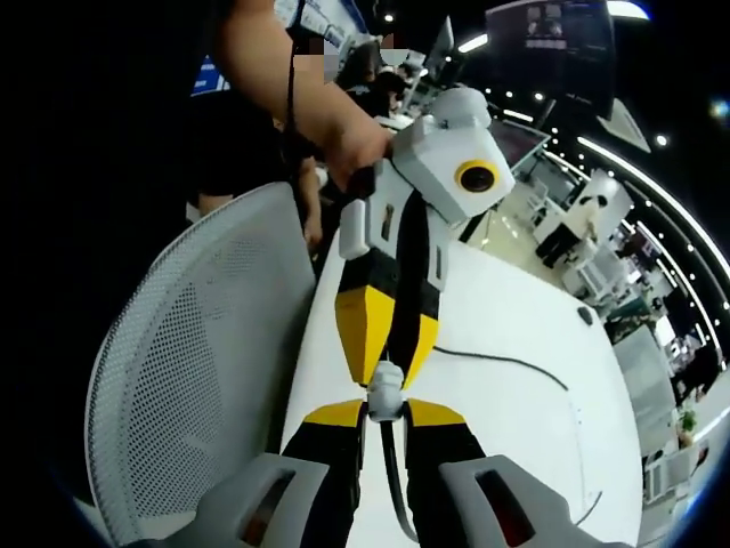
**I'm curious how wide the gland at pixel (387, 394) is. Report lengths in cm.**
Roughly 1.7 centimeters.

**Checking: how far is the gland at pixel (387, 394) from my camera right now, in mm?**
Approximately 111 millimeters.

